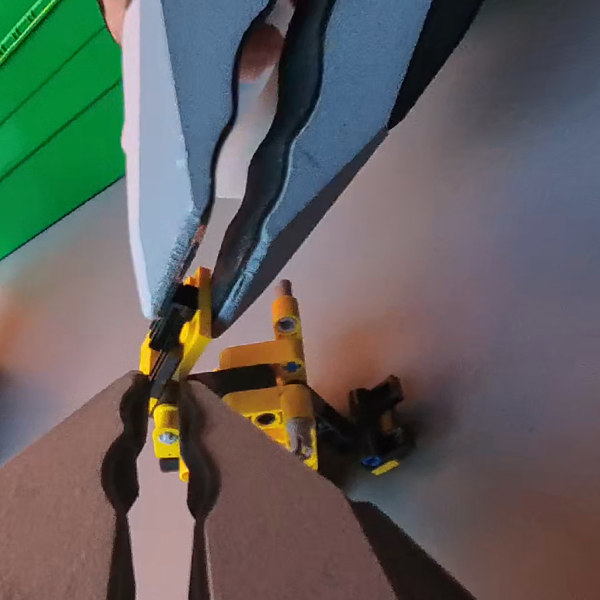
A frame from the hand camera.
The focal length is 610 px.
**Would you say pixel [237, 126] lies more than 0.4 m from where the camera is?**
No.

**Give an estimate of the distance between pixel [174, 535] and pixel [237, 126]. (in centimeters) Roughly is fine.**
The straight-line distance between pixel [174, 535] and pixel [237, 126] is 14 cm.

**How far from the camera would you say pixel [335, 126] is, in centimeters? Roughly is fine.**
The estimated depth of pixel [335, 126] from the camera is 15 cm.

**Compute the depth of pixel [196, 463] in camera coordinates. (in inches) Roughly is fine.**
The camera is separated from pixel [196, 463] by 4 in.

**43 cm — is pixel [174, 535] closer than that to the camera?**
Yes.

